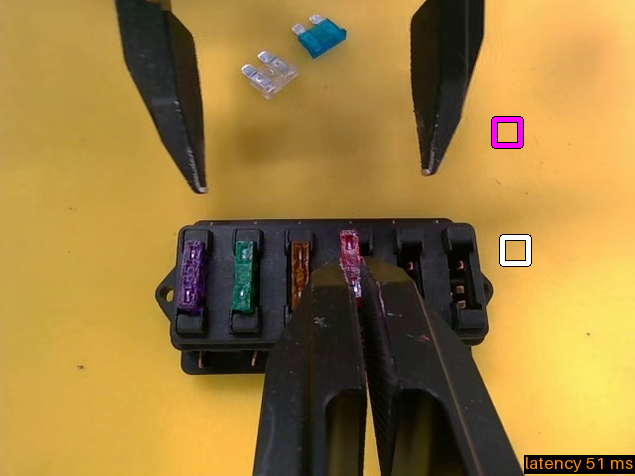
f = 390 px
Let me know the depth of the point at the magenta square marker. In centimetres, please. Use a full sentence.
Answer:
In camera coordinates, the point at the magenta square marker has a depth of 15.9 centimetres.
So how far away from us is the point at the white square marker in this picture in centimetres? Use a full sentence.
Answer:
Along the camera's viewing axis, the point at the white square marker is 14.3 centimetres out.
